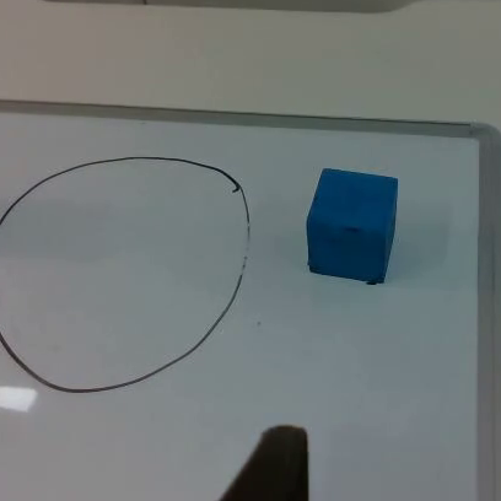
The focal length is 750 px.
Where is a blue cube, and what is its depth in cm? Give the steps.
Pixel: (353, 224)
Opposite edges: (343, 278), (358, 172)
Size in the image = √((358 - 343)² + (278 - 172)²) = 107 px
Physical size ≈ 6.8 cm
Distance from the camera = focal length × physical size / size in the image = 750 × 6.8 / 107 = 47.7 cm
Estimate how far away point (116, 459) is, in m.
0.404
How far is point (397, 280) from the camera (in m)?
0.483
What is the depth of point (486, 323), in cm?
45.8
